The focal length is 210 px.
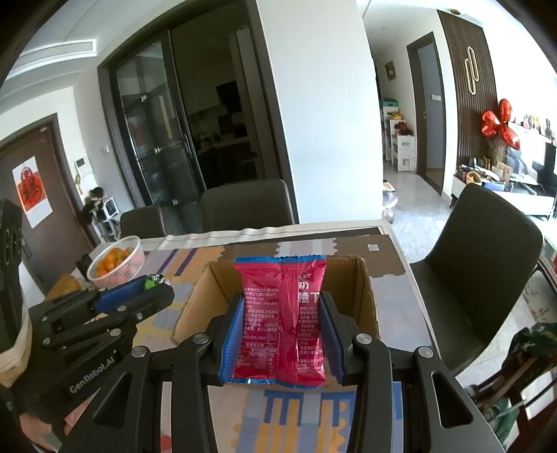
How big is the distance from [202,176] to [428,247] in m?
1.936

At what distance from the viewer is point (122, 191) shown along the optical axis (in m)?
1.654

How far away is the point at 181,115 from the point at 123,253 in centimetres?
122.0

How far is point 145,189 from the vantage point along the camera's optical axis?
1716mm

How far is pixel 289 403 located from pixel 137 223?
3.252 ft

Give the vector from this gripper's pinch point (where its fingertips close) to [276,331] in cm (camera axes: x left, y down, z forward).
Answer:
(0.4, 1.1, -2.5)

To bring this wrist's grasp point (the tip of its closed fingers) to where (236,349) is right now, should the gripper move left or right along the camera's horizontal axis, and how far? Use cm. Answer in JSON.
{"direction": "left", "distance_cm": 2.2}

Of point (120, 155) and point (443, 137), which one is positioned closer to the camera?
point (120, 155)

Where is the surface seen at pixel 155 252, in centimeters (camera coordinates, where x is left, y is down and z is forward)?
(47.1, 4.8, 70.1)

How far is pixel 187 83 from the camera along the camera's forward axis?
2684 millimetres

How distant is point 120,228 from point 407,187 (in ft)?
10.085

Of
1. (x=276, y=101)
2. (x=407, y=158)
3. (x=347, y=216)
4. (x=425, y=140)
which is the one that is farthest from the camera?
(x=407, y=158)

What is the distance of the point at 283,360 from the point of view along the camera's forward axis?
99 millimetres

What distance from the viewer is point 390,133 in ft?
10.055

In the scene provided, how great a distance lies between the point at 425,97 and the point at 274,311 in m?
3.659

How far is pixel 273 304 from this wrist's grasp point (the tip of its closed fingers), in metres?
0.020

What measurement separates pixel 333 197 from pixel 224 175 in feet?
8.492

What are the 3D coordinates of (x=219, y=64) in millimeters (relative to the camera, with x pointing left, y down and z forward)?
(993, -2809, 2476)

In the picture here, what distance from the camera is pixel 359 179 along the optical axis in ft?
4.244

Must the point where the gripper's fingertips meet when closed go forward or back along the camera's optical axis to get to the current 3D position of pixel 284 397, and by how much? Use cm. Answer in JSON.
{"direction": "forward", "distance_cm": 13.4}

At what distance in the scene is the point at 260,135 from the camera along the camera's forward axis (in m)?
1.426

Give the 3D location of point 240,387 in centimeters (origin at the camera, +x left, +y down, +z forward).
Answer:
(6.8, 23.9, 28.5)

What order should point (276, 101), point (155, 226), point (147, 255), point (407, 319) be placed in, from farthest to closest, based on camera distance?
point (276, 101)
point (155, 226)
point (147, 255)
point (407, 319)

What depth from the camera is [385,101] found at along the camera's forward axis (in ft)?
9.647

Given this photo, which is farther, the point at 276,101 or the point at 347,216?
the point at 347,216

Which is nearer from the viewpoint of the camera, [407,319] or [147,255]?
[407,319]

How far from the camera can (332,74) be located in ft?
3.077
